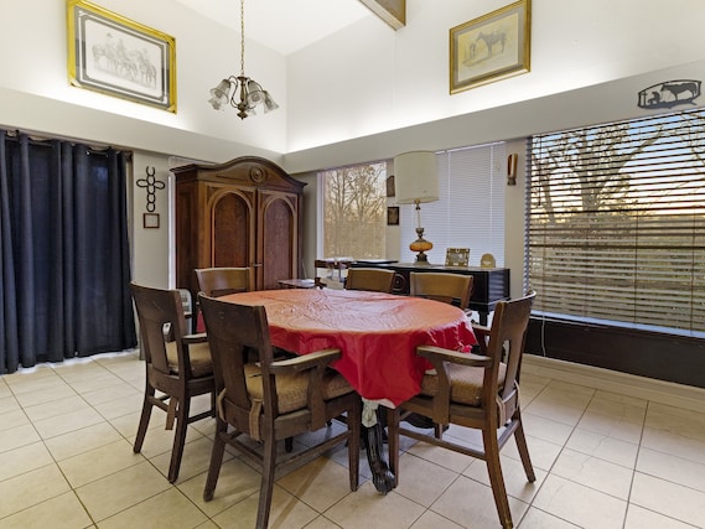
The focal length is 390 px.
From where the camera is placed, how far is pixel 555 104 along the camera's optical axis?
10.5 ft

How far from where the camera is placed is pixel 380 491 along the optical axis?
1791 millimetres

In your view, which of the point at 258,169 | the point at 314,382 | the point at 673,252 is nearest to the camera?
the point at 314,382

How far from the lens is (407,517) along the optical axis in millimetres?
1643

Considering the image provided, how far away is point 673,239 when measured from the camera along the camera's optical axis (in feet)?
9.22

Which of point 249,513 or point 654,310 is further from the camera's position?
point 654,310

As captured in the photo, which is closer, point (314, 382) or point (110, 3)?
point (314, 382)

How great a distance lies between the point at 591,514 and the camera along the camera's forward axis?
1.66 meters

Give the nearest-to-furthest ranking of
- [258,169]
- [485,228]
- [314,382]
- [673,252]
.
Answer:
[314,382]
[673,252]
[485,228]
[258,169]

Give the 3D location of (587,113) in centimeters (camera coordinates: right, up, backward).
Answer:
(186, 119, -304)

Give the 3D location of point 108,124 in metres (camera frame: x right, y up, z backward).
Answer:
(-2.34, 1.34, -3.70)

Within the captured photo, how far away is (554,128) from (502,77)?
78cm

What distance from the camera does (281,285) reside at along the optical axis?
183 inches

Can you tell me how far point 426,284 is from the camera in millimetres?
2816

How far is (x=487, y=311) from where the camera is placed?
128 inches

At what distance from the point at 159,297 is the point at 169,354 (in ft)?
1.27

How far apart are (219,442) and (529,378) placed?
270 centimetres

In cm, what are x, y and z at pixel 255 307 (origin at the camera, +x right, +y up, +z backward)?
(-36, -16, -142)

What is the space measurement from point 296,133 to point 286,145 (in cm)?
25

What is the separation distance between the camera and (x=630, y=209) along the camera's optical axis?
2975 millimetres

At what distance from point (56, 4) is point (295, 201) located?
9.47 ft

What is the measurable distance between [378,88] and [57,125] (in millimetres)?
3250
